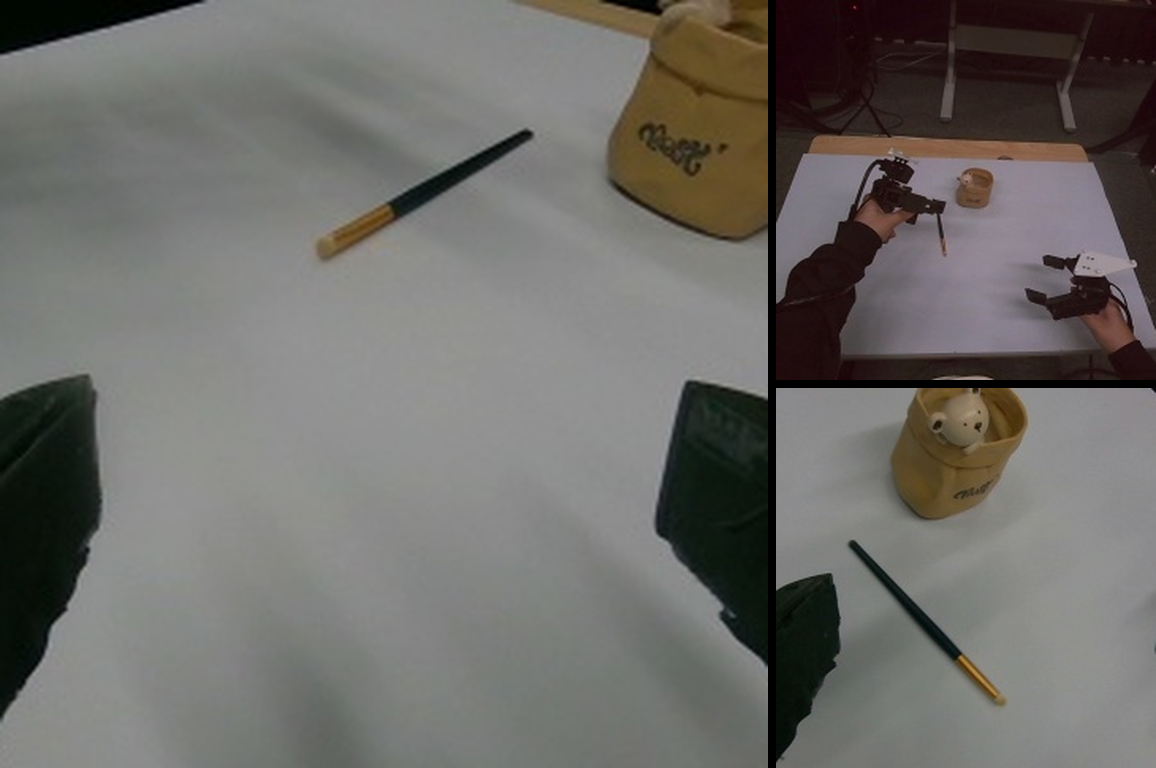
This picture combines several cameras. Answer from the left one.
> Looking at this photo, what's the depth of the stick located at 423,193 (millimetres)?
It's roughly 328mm from the lens.
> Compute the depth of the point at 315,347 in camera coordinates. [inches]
The depth is 10.1in.
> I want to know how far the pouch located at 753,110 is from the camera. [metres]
Looks like 0.266m.
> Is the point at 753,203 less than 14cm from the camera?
No.
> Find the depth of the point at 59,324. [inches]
Its depth is about 10.6in.
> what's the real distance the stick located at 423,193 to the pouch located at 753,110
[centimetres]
~13.1cm
